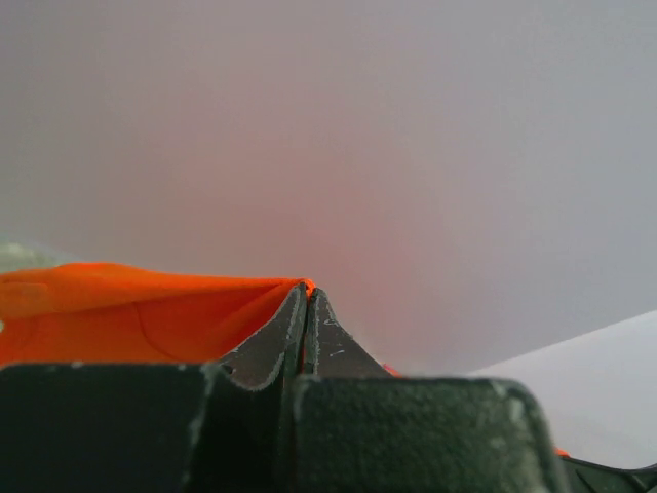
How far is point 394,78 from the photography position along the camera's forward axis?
1.284 ft

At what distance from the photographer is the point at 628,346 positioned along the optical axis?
783 mm

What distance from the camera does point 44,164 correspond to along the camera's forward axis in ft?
1.47

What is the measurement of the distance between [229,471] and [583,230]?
66.6 cm

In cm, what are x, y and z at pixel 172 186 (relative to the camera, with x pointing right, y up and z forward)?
(-18.5, 7.5, 48.2)

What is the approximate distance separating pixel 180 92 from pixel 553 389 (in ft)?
2.97

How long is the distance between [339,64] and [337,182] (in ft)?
0.48

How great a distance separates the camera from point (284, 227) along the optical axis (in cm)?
54.6

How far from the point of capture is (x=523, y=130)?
44.7 cm

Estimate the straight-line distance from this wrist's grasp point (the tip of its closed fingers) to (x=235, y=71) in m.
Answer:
0.31

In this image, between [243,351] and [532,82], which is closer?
[243,351]

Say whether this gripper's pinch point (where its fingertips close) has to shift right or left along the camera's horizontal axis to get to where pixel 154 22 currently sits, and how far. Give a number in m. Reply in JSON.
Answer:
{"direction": "left", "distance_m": 0.142}

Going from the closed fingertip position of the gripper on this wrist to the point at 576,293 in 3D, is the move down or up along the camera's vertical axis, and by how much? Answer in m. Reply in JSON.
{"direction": "down", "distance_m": 0.062}

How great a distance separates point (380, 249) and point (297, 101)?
0.863ft

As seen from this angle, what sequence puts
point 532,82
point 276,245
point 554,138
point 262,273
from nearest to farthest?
point 532,82, point 554,138, point 276,245, point 262,273

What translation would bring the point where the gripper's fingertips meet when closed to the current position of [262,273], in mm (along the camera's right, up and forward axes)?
(-94, -20, 475)

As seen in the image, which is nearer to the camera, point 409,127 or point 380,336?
point 409,127

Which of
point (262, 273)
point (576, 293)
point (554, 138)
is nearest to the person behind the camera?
point (554, 138)

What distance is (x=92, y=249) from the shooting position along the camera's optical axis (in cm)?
55.9

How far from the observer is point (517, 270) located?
0.66 m

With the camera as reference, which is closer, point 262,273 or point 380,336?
point 262,273

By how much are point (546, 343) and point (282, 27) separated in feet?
2.76

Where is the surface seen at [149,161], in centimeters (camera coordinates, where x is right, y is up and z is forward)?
(-20.1, 9.9, 45.3)

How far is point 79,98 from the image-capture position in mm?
390

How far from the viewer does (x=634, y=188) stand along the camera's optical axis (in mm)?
521

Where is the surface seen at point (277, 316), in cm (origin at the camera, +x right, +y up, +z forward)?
(-1.4, -1.9, 11.2)

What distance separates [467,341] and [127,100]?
2.482 ft
